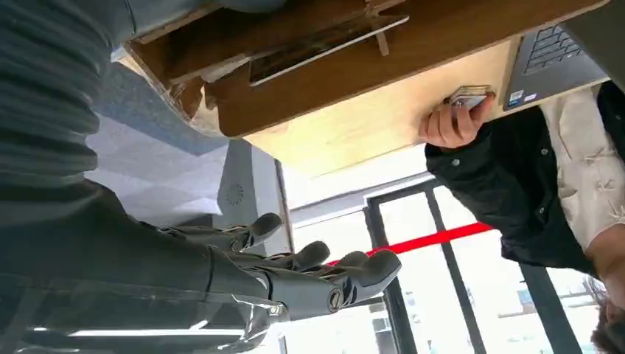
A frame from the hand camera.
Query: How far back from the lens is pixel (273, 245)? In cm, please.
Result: Pixel (273, 245) sits about 129.2 centimeters away.
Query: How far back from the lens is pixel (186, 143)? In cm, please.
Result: Pixel (186, 143) sits about 186.7 centimeters away.
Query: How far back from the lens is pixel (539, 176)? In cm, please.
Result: Pixel (539, 176) sits about 71.8 centimeters away.
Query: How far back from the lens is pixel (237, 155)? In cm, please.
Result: Pixel (237, 155) sits about 139.1 centimeters away.
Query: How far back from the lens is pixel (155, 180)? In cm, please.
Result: Pixel (155, 180) sits about 225.2 centimeters away.
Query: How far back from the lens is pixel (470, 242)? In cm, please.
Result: Pixel (470, 242) sits about 307.5 centimeters away.
